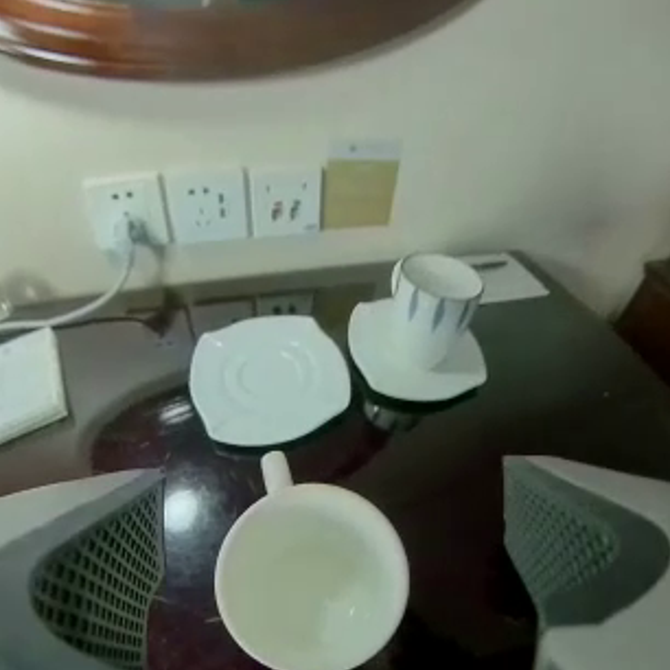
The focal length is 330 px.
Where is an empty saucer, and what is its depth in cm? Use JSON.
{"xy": [270, 377], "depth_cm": 29.7}
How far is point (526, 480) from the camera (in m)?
0.07
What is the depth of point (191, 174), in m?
0.34
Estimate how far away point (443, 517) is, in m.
0.22
